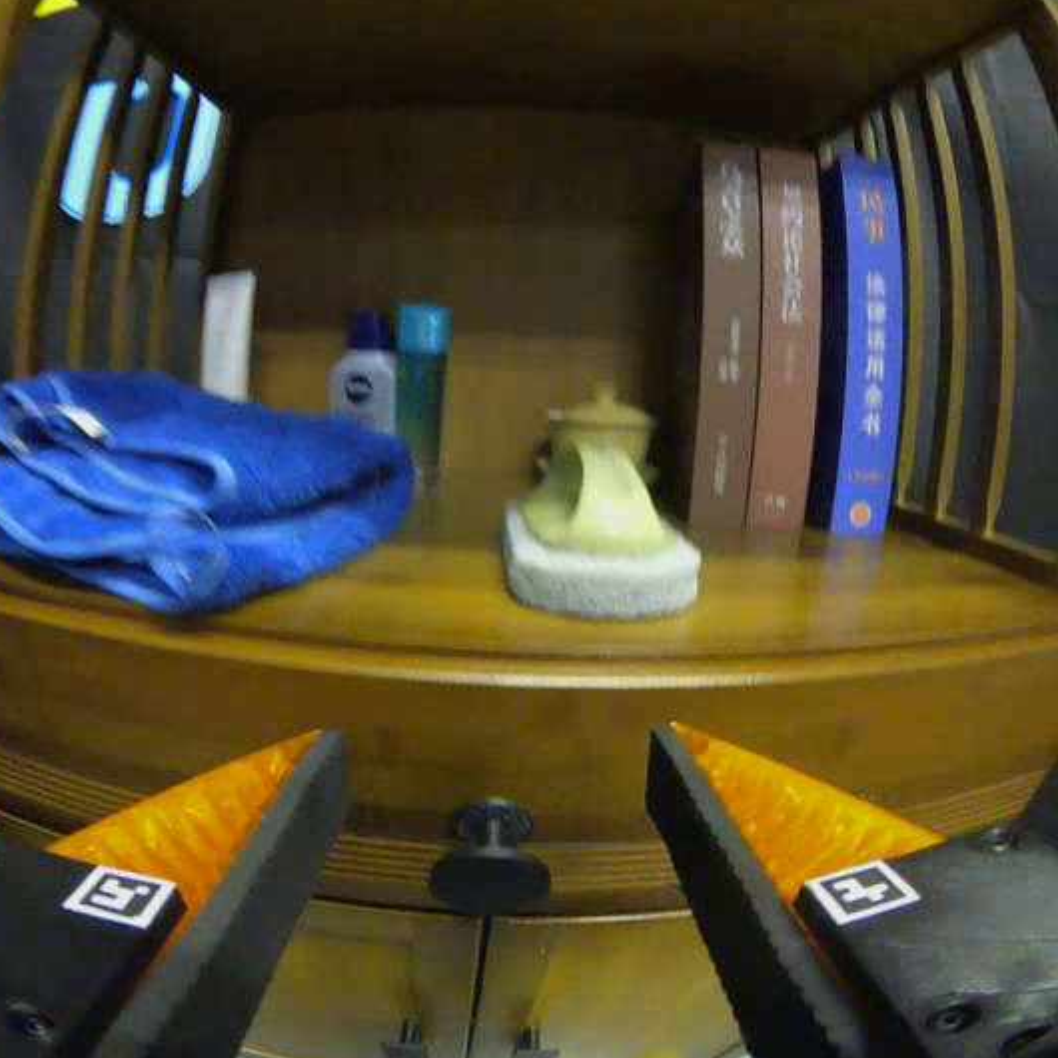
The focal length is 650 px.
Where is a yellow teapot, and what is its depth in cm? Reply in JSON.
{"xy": [601, 420], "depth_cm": 44.1}
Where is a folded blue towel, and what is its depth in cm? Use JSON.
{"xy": [176, 482], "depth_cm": 22.7}
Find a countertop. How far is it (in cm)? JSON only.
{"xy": [765, 601], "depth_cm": 24.3}
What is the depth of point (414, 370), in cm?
45.2
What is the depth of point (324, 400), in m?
0.538
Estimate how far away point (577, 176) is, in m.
0.500
